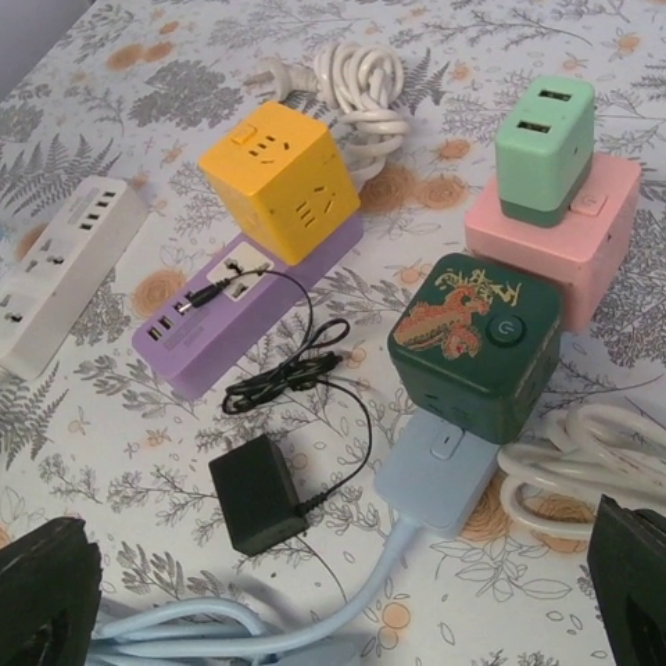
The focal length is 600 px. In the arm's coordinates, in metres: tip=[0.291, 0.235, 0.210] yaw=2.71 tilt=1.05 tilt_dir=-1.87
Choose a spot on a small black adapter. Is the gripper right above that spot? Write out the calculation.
Small black adapter: pixel (265, 519)
Going straight down, the gripper lands at: (473, 664)
Offset right in the picture ≈ -0.089 m
Offset up in the picture ≈ 0.061 m
Picture right, in the arm's axes = (cos(yaw), sin(yaw)) = (cos(2.71), sin(2.71)) = (-0.908, 0.418)
Picture up, in the arm's axes = (-sin(yaw), cos(yaw)) = (-0.418, -0.908)
Move = offset right × picture right + offset up × picture up = -0.089 × (-0.908, 0.418) + 0.061 × (-0.418, -0.908) = (0.055, -0.093) m
New position = tip + move = (0.291, 0.235) + (0.055, -0.093) = (0.346, 0.142) m
Distance to move = √(0.055² + (-0.093)²) = 0.108 m
Lined up (within 0.02 m)? 0.108 ≥ 0.02, so no
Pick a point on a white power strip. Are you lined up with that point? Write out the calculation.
White power strip: pixel (40, 301)
Going straight down, the gripper lands at: (473, 664)
Offset right in the picture ≈ -0.261 m
Offset up in the picture ≈ 0.219 m
Picture right, in the arm's axes = (cos(yaw), sin(yaw)) = (cos(2.71), sin(2.71)) = (-0.908, 0.418)
Picture up, in the arm's axes = (-sin(yaw), cos(yaw)) = (-0.418, -0.908)
Move = offset right × picture right + offset up × picture up = -0.261 × (-0.908, 0.418) + 0.219 × (-0.418, -0.908) = (0.145, -0.308) m
New position = tip + move = (0.291, 0.235) + (0.145, -0.308) = (0.436, -0.073) m
Distance to move = √(0.145² + (-0.308)²) = 0.340 m
Lined up (within 0.02 m)? 0.340 ≥ 0.02, so no
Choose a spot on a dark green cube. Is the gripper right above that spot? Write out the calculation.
Dark green cube: pixel (473, 340)
Going straight down, the gripper lands at: (473, 664)
Offset right in the picture ≈ 0.021 m
Offset up in the picture ≈ 0.105 m
Picture right, in the arm's axes = (cos(yaw), sin(yaw)) = (cos(2.71), sin(2.71)) = (-0.908, 0.418)
Picture up, in the arm's axes = (-sin(yaw), cos(yaw)) = (-0.418, -0.908)
Move = offset right × picture right + offset up × picture up = 0.021 × (-0.908, 0.418) + 0.105 × (-0.418, -0.908) = (-0.063, -0.087) m
New position = tip + move = (0.291, 0.235) + (-0.063, -0.087) = (0.228, 0.148) m
Distance to move = √((-0.063)² + (-0.087)²) = 0.107 m
Lined up (within 0.02 m)? 0.107 ≥ 0.02, so no
